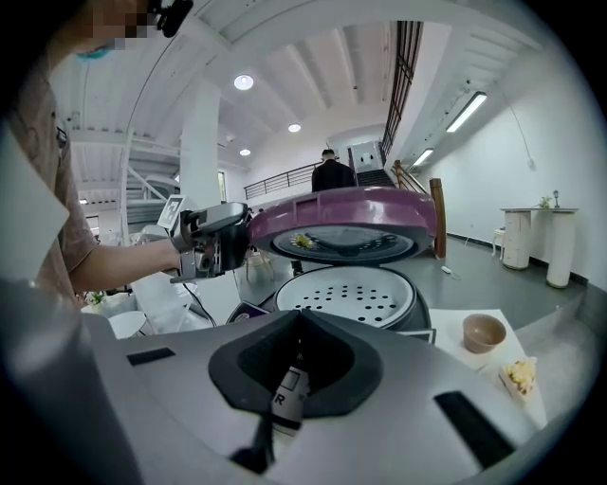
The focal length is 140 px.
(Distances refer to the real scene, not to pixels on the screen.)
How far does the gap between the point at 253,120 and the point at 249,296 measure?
269.76 inches

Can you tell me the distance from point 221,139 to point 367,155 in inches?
271.49

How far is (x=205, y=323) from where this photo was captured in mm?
1256

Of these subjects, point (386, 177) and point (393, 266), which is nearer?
point (393, 266)

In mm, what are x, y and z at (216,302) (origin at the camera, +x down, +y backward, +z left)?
(511, -1021, 717)

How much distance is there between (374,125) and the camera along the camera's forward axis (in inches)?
194.68

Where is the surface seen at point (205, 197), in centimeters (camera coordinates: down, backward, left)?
(-33.4, -95.5, 75.9)

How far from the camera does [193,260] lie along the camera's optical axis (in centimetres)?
19.8

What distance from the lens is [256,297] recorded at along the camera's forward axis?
186.7 centimetres

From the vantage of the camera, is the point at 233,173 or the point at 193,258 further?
the point at 233,173

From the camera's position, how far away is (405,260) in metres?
2.048

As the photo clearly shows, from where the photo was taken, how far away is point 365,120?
4948mm

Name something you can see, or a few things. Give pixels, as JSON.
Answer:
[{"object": "lid", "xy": [341, 207]}, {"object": "perforated inner plate", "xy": [351, 296]}]

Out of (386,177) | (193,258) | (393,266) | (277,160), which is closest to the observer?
(193,258)

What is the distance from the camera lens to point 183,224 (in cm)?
19.5

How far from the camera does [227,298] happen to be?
107.7 cm

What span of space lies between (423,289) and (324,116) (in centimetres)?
761.6

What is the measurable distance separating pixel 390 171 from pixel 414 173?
3.914 feet
